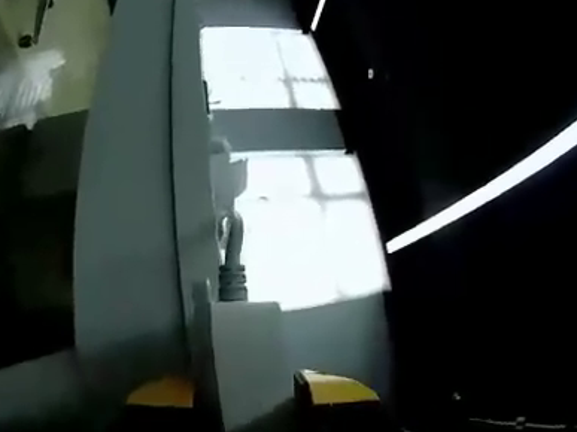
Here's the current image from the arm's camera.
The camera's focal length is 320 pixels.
Where along the depth axis is the point at <263, 64>, counting from the camera? -> 13.0 feet
Tell me how far it is between the point at <316, 288> and the point at <370, 228>. -> 3.1 feet
Depth to the point at <370, 228>, please. -> 11.6 feet
Range to the point at <327, 137>? -> 12.3 feet
What's the depth to the point at <303, 271>? -> 10.5 feet
If you stretched a string from the point at <263, 64> straight to the point at <327, 137>, how long would it be? -> 4.5 feet
Judging from the image, how far is the point at <288, 274> from the point at <301, 264>? -> 0.6 feet
